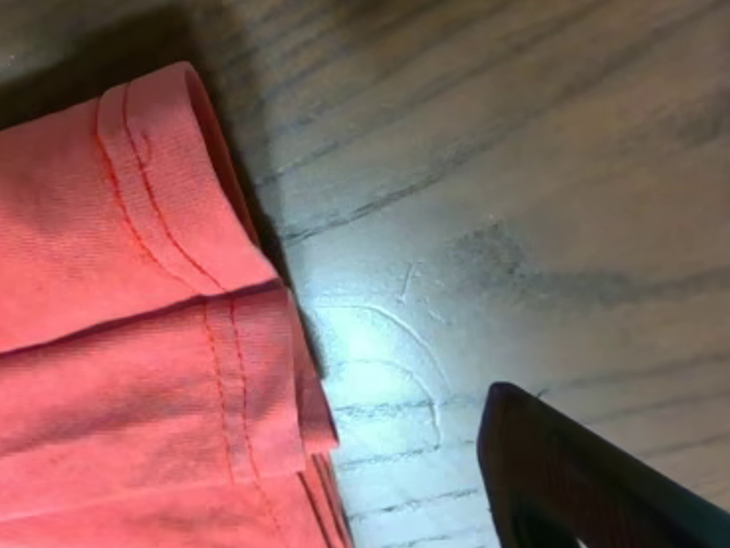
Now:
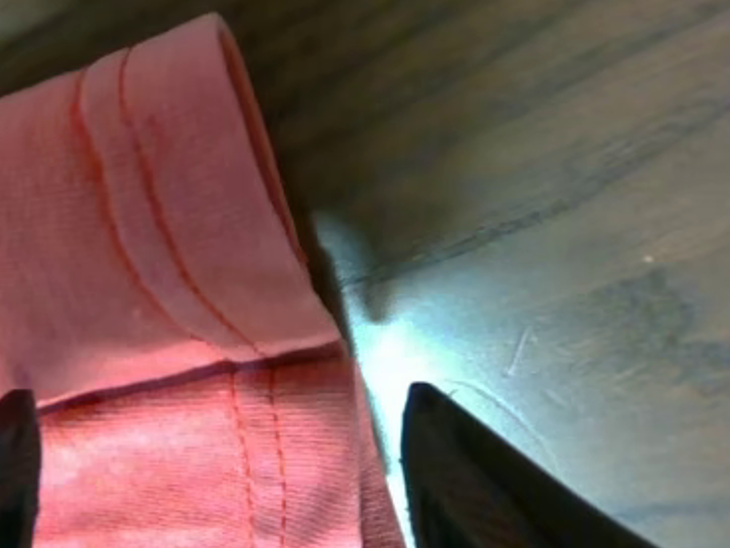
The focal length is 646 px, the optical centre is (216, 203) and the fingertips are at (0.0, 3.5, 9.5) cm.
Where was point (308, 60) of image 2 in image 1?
[250, 86]
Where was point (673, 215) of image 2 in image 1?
[505, 186]
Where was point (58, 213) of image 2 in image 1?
[86, 200]
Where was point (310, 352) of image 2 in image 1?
[257, 286]
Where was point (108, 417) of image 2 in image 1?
[118, 338]
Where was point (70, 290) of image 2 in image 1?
[95, 250]
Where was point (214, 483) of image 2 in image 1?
[195, 383]
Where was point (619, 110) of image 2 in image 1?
[464, 115]
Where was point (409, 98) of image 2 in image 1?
[320, 109]
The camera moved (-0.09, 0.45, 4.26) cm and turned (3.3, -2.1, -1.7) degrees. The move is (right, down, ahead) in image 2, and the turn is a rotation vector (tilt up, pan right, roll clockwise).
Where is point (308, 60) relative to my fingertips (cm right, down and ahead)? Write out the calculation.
Match in image 1: (250, 86)
Lens distortion: small
Corrected for the turn = (250, 86) rotated by (-3.3, 2.1, 1.7) degrees = (276, 125)
Parallax in y = 125 − 60 = 65 px
Pixels from centre = 125 − 203 = -78 px
Depth = (focal length × move down − pixels from centre × move ahead) ÷ parallax = (646 × 0.45 − (-78) × 4.26) ÷ 65 = (290.7 − (-332.28)) ÷ 65 = 622.98 ÷ 65 = 9.6 cm
Right of the camera = (x − centre x) × depth ÷ focal length = (308 − 216) × 9.6 ÷ 646 = 1.4 cm
Down from the camera = (y − centre y) × depth ÷ focal length = (60 − 203) × 9.6 ÷ 646 = -2.1 cm
Offset = (right, down, depth) − fingertips = (1.4, -2.1, 9.6) − (0.0, 3.5, 9.5) = (1.4, -5.6, 0.1) cm
Would closing now pinch that exact spot? no
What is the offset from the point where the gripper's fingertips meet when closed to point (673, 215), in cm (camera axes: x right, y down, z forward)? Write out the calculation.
Match in image 1: (505, 186)
Lens distortion: small
Corrected for the turn = (505, 186) rotated by (-3.3, 2.1, 1.7) degrees = (534, 232)
Parallax in x = 534 − 673 = -139 px
Pixels from centre = 534 − 216 = 318 px
Depth = (focal length × move right − pixels from centre × move ahead) ÷ parallax = (646 × (-0.09) − 318 × 4.26) ÷ (-139) = (-58.14 − 1354.68) ÷ (-139) = -1412.82 ÷ (-139) = 10.2 cm
Right of the camera = (x − centre x) × depth ÷ focal length = (673 − 216) × 10.2 ÷ 646 = 7.2 cm
Down from the camera = (y − centre y) × depth ÷ focal length = (215 − 203) × 10.2 ÷ 646 = 0.2 cm
Offset = (right, down, depth) − fingertips = (7.2, 0.2, 10.2) − (0.0, 3.5, 9.5) = (7.2, -3.3, 0.7) cm
Would closing now pinch that exact spot? no
